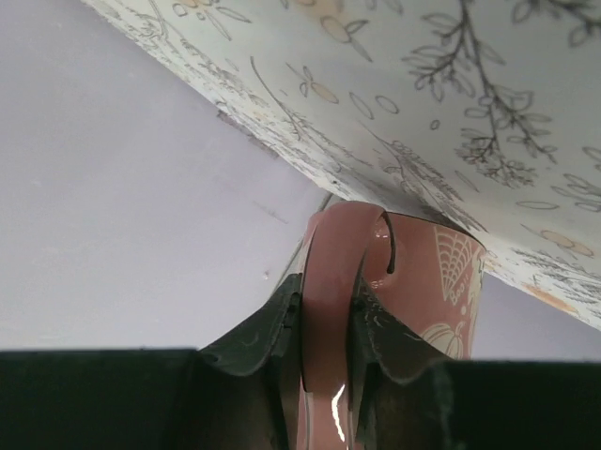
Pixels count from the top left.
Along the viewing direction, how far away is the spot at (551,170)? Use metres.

Its depth is about 0.069 m.

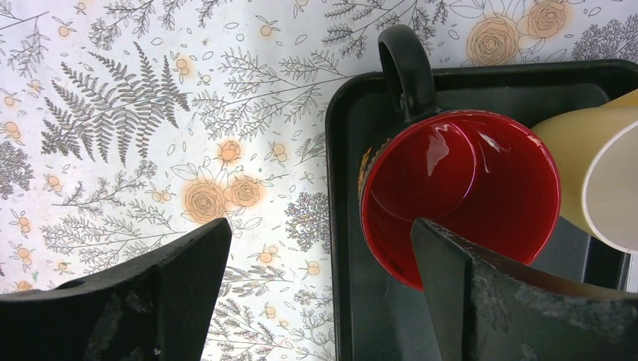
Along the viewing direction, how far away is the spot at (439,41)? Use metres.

Its depth is about 0.255 m.

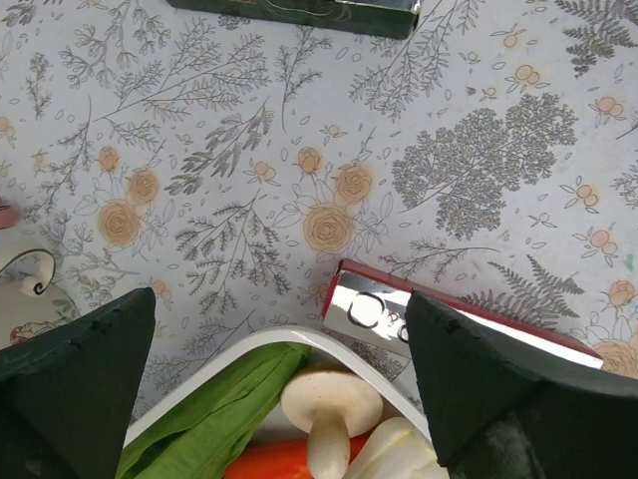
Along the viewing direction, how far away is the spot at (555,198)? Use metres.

Its depth is about 0.328 m.

